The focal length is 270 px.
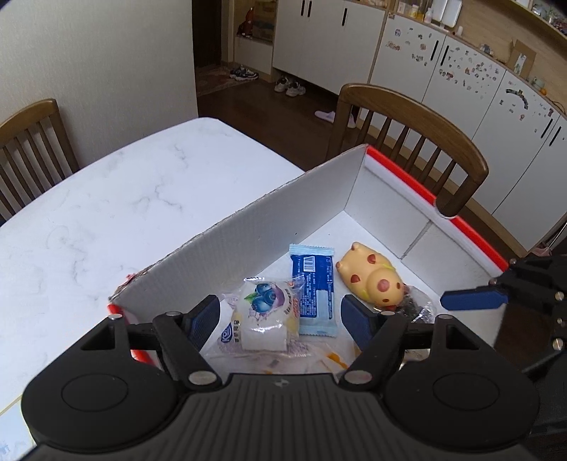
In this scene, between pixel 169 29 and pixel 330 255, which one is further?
pixel 169 29

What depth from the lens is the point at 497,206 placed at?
1.335 m

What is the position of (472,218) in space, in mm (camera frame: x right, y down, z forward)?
(1322, -122, 1482)

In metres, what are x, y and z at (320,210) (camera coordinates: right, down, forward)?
(0.045, -0.029, 0.295)

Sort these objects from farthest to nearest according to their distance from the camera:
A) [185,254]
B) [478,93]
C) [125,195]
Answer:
[478,93]
[125,195]
[185,254]

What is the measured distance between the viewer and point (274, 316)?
200mm

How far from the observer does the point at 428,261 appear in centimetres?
27.4

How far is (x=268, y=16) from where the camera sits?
179.4 cm

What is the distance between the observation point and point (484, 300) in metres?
0.147

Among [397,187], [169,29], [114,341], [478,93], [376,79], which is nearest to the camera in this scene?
[114,341]

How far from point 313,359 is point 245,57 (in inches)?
115.29

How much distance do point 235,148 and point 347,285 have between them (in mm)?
282

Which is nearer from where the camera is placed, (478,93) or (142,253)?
(142,253)

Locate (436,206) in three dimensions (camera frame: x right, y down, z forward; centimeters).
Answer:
(15.7, -3.0, 23.5)

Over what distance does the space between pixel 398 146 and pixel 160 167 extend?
0.630 m

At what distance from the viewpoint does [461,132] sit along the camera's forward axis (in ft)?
1.689

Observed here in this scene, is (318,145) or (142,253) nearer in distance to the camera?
(142,253)

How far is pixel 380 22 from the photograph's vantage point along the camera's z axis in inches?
48.24

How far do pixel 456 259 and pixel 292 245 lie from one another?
0.184 m

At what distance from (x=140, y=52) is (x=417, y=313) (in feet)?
3.764

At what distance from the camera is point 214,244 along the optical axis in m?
0.191

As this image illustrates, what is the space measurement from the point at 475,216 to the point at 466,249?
5.745ft

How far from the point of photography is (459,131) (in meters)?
0.517
